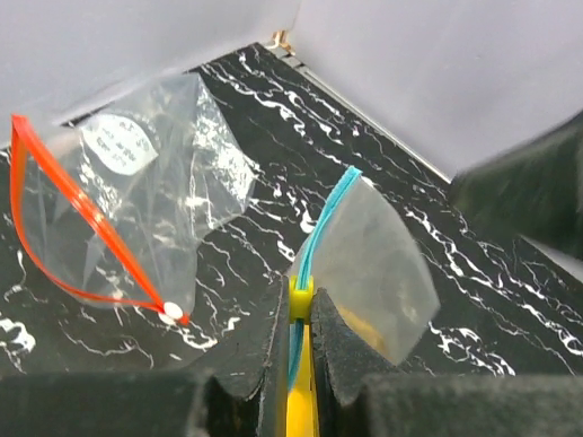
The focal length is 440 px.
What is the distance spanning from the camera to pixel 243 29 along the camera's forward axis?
2.302 ft

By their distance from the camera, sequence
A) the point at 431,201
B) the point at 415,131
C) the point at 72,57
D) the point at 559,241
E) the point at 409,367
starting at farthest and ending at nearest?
the point at 415,131 > the point at 431,201 > the point at 72,57 > the point at 409,367 > the point at 559,241

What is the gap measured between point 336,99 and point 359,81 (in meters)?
0.06

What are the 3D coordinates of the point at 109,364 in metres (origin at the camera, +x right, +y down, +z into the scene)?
(-0.153, 0.123, 0.369)

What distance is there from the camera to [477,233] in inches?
23.85

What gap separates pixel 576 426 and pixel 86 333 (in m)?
0.41

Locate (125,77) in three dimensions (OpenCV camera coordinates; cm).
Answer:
(-20.7, -17.6, 56.7)

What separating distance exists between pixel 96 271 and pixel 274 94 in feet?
1.23

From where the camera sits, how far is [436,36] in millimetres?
629

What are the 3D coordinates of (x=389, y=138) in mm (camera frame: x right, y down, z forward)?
(156, -126, 704)

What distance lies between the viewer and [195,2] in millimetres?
587

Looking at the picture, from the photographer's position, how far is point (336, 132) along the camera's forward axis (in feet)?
2.14

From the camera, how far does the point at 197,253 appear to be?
0.46 meters

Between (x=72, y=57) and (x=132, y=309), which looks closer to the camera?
(x=132, y=309)

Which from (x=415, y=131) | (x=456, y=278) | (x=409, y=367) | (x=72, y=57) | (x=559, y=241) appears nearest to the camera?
(x=559, y=241)

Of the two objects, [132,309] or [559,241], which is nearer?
[559,241]

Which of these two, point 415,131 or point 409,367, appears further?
point 415,131

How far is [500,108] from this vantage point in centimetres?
61.5

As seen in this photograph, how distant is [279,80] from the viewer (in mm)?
691

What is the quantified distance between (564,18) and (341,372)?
609 millimetres

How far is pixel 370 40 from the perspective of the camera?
27.65 inches

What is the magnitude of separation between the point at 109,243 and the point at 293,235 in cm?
23.8

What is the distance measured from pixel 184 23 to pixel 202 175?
241 millimetres
